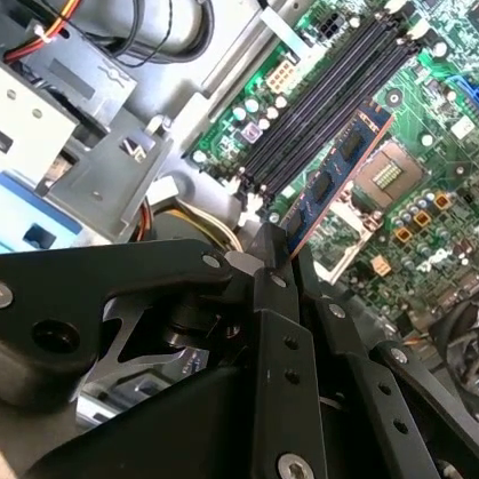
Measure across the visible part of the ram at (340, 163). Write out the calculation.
True span ~ 4.7 cm
Edge pixels: (288, 243), (377, 109)
Apparent span = sqrt((377 - 288)**2 + (243 - 109)**2) = 161 px
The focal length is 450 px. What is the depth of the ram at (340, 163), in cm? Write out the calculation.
Depth = focal length * true span / apparent span = 450 * 4.7 / 161 = 13.1 cm
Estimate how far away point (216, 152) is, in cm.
32.1
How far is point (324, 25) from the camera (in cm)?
27.1
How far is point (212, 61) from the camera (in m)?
0.304
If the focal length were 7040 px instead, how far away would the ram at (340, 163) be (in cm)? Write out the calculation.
Depth = focal length * true span / apparent span = 7040 * 4.7 / 161 = 205.5 cm
